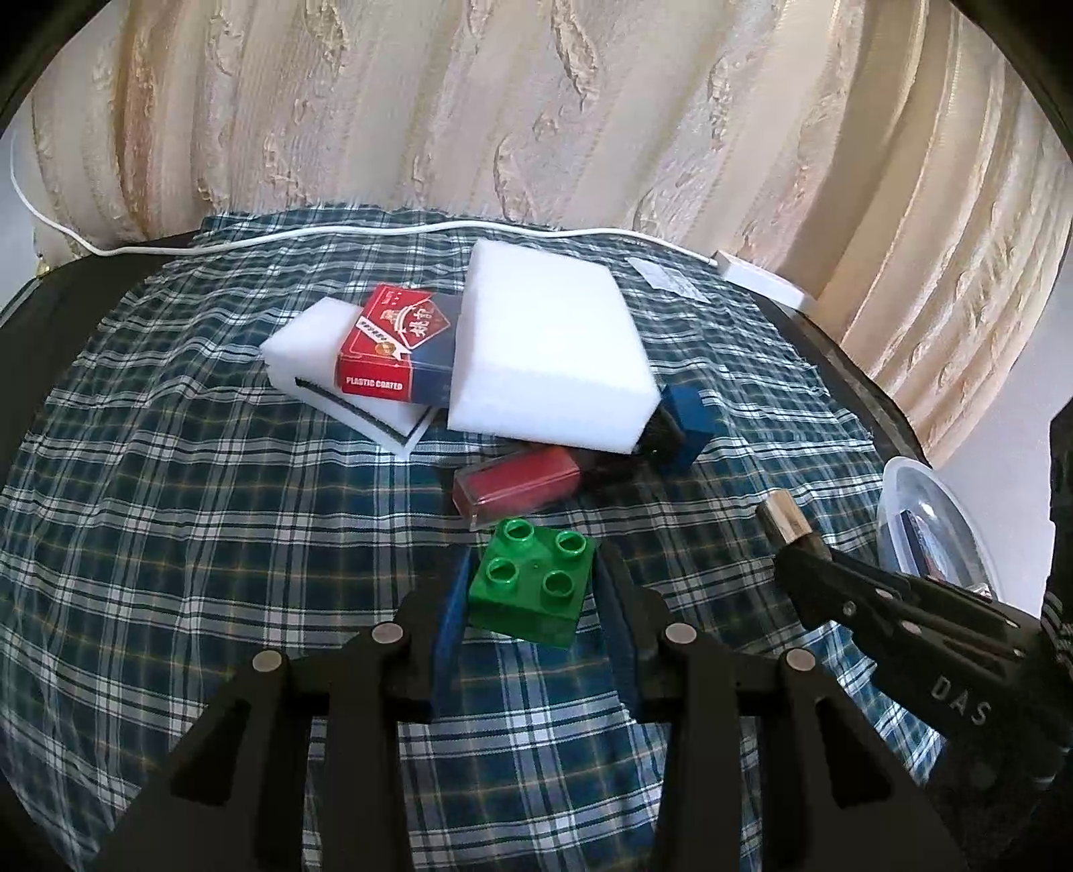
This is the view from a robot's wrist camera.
[request] Does the green toy brick at (530, 582) stretch wider than 0.062 m?
[A] Yes
[B] No
[reply] [B] No
[request] What's the depth of the checked cloth at (188, 519) in this frame?
[A] 0.057 m
[B] 0.083 m
[C] 0.121 m
[reply] [C] 0.121 m
[request] The large white foam block at (549, 352) to the green toy brick at (530, 582), how far?
[A] 0.036 m
[B] 0.213 m
[C] 0.065 m
[D] 0.117 m
[reply] [C] 0.065 m
